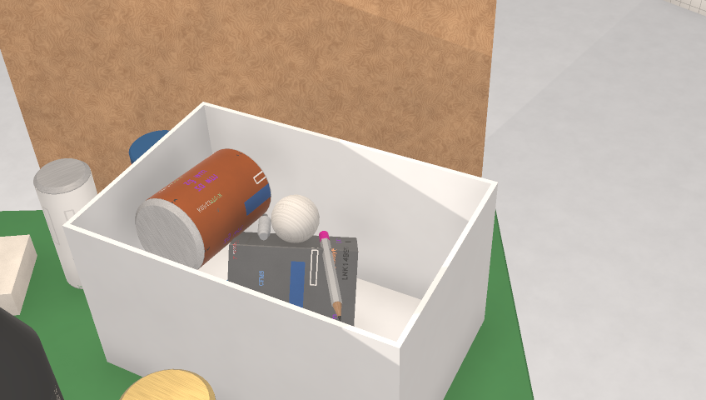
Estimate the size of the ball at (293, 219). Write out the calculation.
True span ≈ 4.1 cm
Opposite edges: (271, 219), (319, 219)
Apparent span = 319 − 271 = 48 px
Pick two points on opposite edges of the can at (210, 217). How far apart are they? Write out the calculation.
True span ≈ 7.1 cm
Opposite edges: (177, 178), (230, 242)
Apparent span = √((230 − 177)² + (242 − 178)²) = 83 px
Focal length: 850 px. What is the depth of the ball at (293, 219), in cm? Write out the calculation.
Depth = focal length × true span / apparent span = 850 × 4.1 / 48 = 72.6 cm
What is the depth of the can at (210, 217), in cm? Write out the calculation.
Depth = focal length × true span / apparent span = 850 × 7.1 / 83 = 72.7 cm
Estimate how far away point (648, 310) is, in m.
1.956
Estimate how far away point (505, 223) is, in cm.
220.0
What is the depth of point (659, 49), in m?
2.849
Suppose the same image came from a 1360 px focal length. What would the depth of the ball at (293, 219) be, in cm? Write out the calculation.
Depth = focal length × true span / apparent span = 1360 × 4.1 / 48 = 116.2 cm
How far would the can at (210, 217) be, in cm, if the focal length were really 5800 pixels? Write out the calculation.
Depth = focal length × true span / apparent span = 5800 × 7.1 / 83 = 496.1 cm
